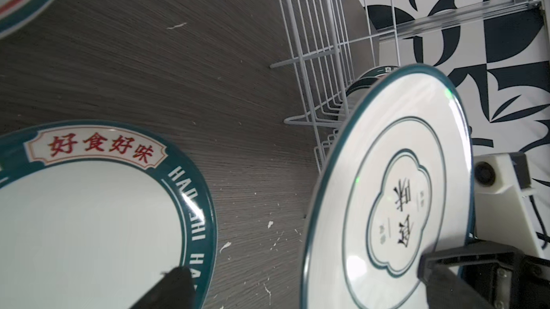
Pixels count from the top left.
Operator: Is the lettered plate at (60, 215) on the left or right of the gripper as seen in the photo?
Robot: It's left for the lettered plate at (60, 215).
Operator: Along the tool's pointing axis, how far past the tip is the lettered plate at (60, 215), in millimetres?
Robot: Still 53 millimetres.
